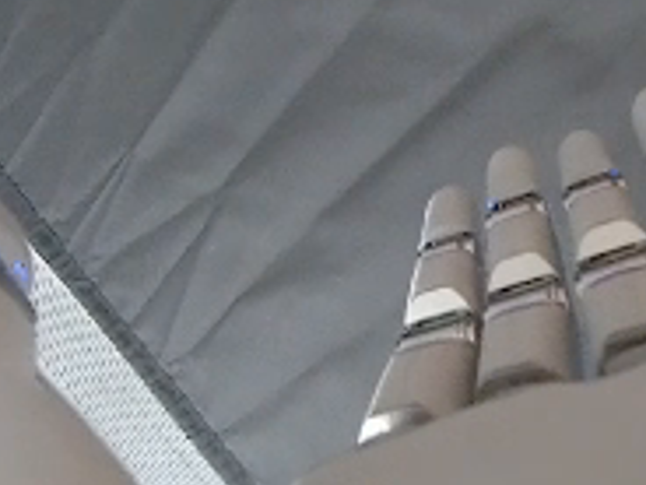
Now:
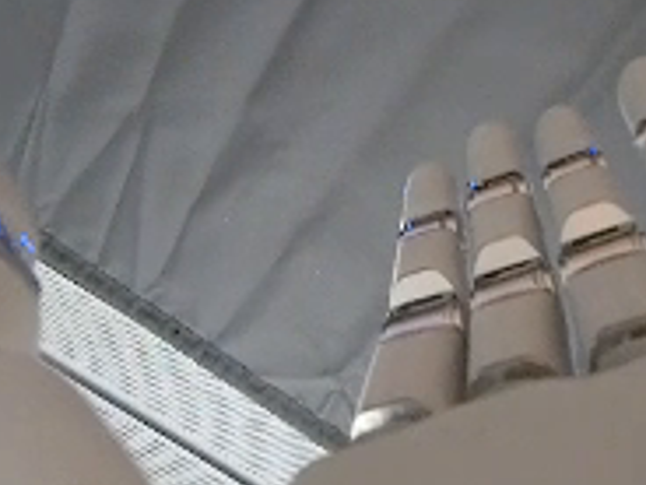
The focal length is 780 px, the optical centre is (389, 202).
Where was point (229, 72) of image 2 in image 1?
[309, 187]
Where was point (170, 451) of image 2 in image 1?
out of view
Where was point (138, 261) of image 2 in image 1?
[171, 333]
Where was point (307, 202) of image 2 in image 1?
[349, 329]
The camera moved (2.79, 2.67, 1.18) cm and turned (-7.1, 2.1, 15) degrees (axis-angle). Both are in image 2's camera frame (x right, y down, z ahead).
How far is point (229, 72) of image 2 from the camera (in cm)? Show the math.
In image 1: (309, 187)
Lens distortion: small, but non-square pixels can throw off triangulation
Estimated depth ≈ 63.4 cm
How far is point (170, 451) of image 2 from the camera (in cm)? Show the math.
In image 1: out of view, so can't triangulate
Estimated depth ≈ 155.4 cm
